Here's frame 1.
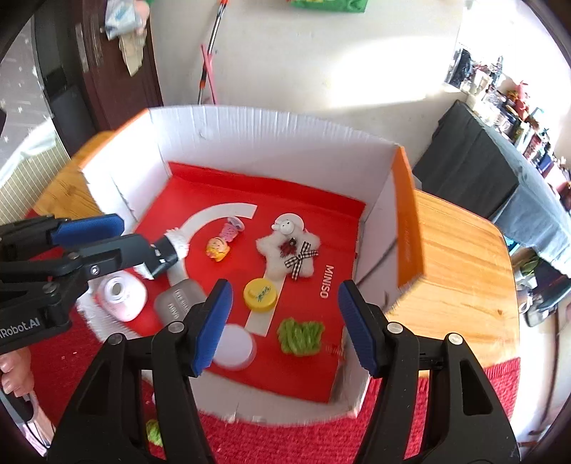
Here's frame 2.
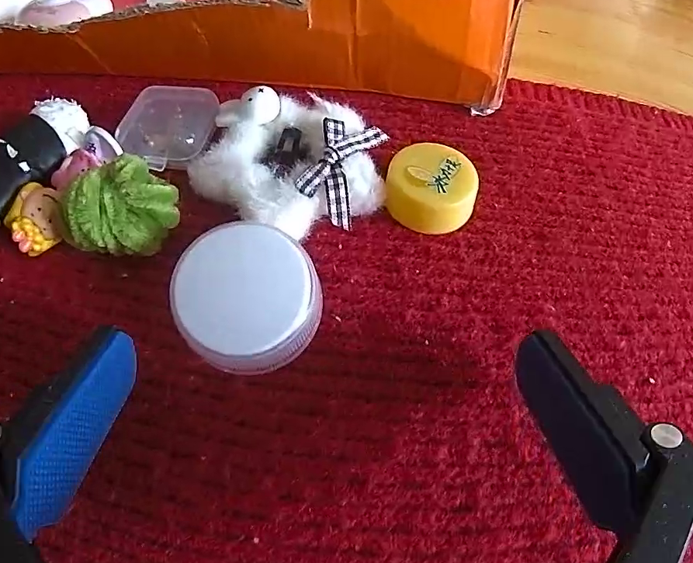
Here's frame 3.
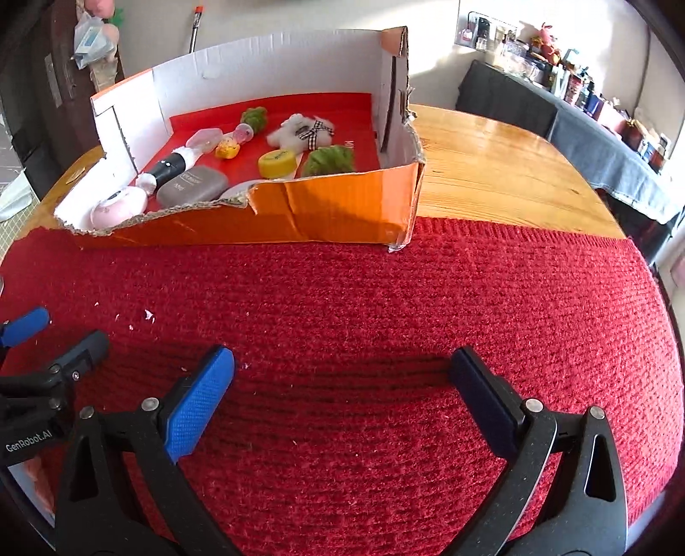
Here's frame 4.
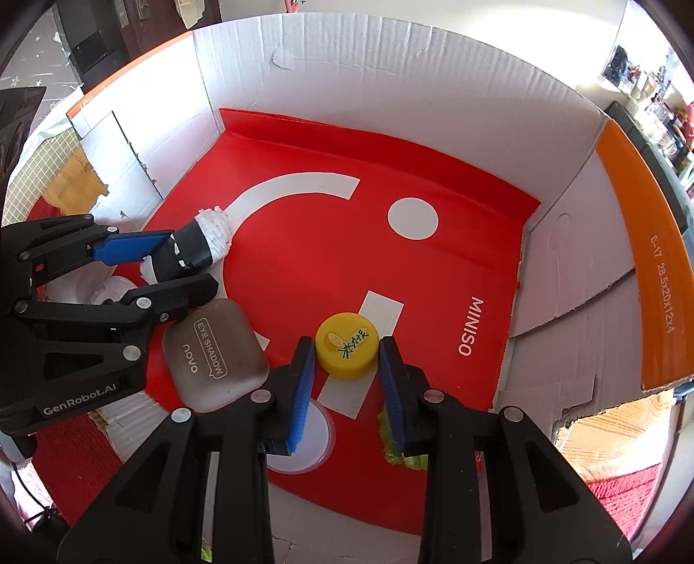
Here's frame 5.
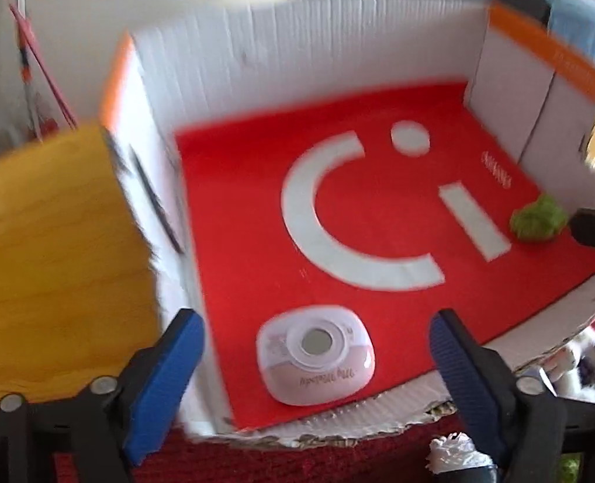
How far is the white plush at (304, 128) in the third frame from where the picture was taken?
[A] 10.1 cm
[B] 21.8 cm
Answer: B
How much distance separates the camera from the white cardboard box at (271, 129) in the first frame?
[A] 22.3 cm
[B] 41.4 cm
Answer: A
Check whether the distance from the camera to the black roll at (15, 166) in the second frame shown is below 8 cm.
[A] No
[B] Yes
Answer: A
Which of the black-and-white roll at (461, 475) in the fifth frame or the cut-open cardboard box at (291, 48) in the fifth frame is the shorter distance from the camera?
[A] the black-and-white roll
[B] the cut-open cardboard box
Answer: A
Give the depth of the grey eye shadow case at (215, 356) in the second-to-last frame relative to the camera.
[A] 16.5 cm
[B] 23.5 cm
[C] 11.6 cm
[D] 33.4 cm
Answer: C
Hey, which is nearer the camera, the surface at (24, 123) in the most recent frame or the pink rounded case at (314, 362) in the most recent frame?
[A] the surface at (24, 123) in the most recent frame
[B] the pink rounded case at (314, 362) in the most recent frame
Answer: B
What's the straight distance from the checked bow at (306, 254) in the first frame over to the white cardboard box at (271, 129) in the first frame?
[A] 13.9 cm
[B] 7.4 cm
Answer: A
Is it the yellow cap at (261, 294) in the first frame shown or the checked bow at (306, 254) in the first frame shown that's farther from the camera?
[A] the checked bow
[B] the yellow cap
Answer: A
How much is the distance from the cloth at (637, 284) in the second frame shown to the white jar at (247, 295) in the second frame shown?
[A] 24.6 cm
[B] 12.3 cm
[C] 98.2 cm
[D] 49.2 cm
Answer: B
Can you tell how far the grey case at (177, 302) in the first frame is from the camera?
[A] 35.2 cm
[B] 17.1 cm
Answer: B
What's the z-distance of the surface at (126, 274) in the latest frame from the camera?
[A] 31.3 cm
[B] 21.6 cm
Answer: B
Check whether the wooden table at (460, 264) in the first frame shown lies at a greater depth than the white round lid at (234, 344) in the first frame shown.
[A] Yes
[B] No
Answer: A
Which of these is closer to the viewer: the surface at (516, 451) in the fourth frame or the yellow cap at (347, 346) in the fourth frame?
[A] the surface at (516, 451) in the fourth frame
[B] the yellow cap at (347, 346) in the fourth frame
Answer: A
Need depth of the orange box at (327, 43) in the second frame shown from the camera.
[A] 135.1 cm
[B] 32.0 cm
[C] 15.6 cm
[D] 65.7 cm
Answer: C
